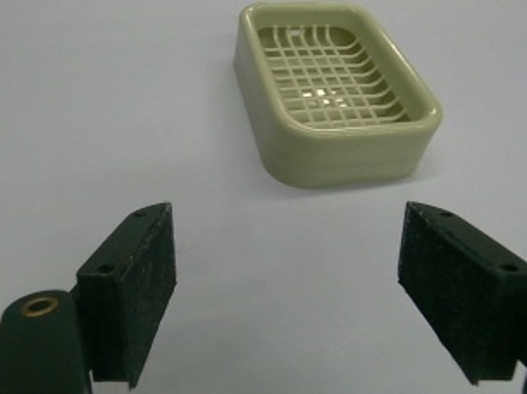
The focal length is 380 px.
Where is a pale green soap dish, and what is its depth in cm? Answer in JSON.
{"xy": [341, 105], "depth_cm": 20.6}
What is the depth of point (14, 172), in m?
0.18
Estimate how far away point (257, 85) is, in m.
0.19
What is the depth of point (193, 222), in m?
0.17
